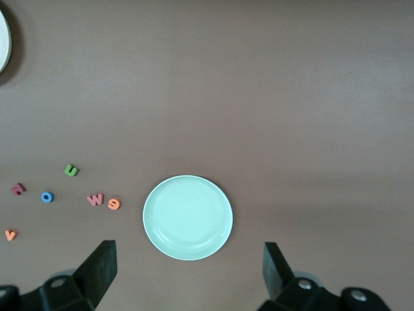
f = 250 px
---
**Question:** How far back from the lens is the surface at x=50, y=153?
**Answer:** 0.567 metres

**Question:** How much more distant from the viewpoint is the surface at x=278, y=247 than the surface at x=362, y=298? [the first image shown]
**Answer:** 0.481 metres

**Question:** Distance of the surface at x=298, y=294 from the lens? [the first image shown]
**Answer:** 0.098 metres

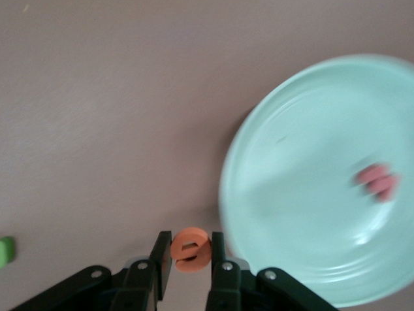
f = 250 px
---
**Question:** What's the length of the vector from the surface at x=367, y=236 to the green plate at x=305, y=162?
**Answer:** 0.092 metres

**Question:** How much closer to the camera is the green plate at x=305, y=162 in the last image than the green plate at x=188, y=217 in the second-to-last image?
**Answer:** 0.362 metres

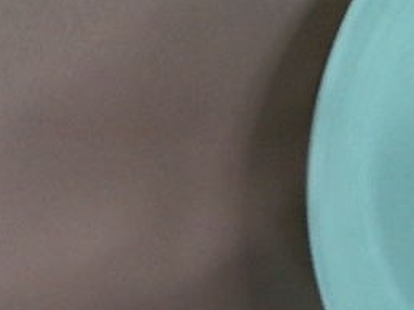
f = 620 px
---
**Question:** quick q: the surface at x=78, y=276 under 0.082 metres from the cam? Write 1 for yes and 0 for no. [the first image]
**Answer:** 0

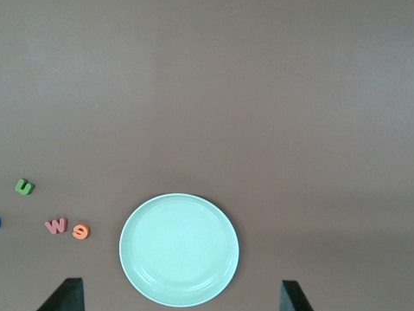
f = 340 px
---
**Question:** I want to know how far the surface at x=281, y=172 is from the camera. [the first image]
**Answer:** 0.548 metres

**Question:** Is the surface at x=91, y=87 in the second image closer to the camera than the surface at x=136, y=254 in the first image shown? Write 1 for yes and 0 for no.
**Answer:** 1

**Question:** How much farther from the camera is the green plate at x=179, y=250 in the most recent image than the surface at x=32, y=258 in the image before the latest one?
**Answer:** 0.397 metres

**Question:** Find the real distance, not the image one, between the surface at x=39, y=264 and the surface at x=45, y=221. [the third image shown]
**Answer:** 0.013 metres

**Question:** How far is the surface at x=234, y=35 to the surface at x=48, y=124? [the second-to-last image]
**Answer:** 0.057 metres

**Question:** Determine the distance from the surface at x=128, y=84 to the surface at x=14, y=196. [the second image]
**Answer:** 0.130 metres

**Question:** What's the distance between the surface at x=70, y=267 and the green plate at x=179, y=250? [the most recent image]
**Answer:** 0.199 metres

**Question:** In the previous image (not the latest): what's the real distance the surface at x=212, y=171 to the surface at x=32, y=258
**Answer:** 0.057 metres

